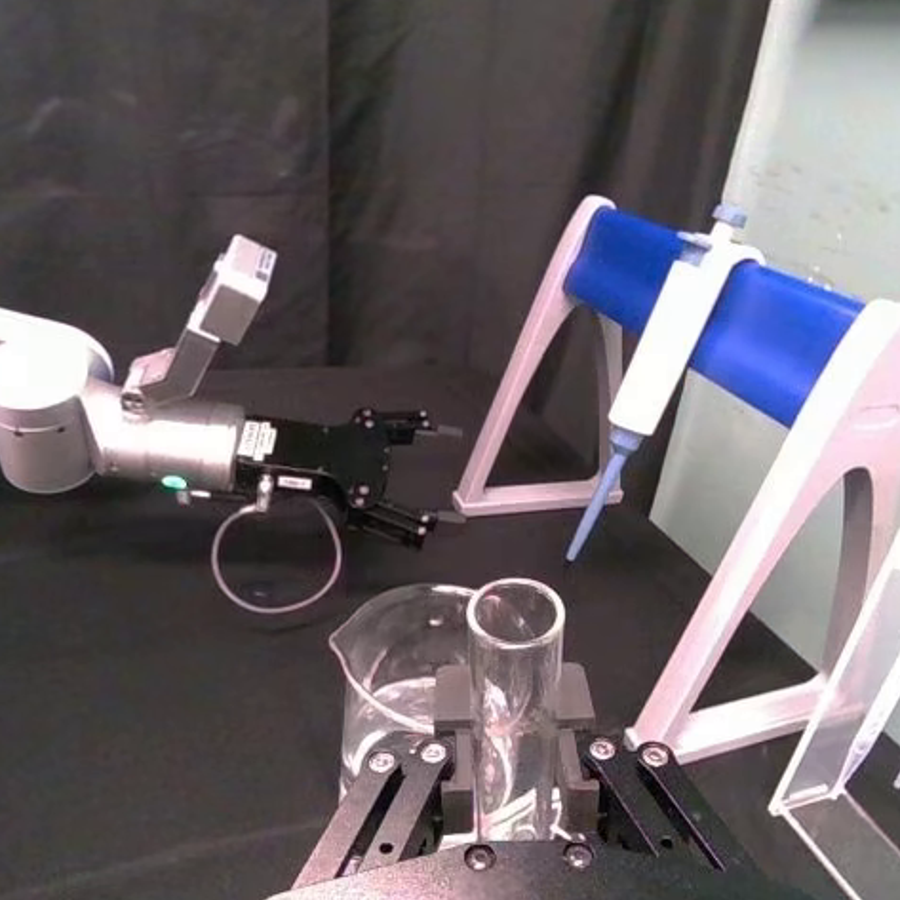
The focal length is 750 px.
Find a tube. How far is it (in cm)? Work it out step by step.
Location: (516, 617)
Edge pixels: (472, 709), (556, 709)
Size in the image = 556 - 472 = 84 px
Physical size: about 1.6 cm
Depth = focal length * physical size / size in the image = 750 * 1.6 / 84 = 14.3 cm
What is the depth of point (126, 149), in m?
0.74
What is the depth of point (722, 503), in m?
1.01
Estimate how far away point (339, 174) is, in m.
0.84
